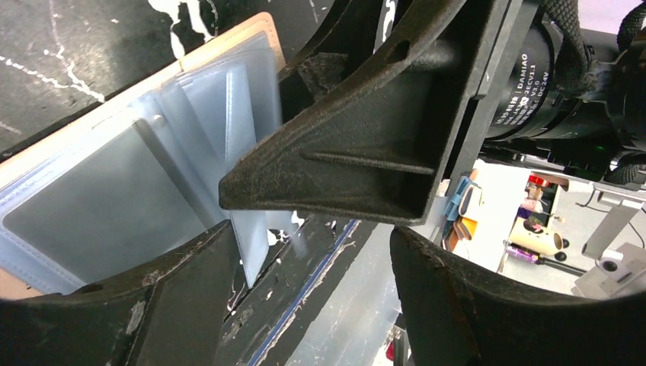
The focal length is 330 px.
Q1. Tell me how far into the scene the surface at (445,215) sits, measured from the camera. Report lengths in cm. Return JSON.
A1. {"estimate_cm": 80.4}

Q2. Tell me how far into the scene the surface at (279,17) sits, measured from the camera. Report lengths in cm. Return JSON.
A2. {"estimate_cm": 17.5}

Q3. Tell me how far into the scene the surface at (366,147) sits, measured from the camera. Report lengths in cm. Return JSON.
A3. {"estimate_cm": 12.3}

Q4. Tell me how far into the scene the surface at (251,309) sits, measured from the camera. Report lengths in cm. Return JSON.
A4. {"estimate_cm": 23.9}

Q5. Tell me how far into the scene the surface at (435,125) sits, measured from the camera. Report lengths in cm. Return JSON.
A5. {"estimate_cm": 11.8}

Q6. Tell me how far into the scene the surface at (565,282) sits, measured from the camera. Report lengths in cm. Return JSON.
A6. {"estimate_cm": 262.8}

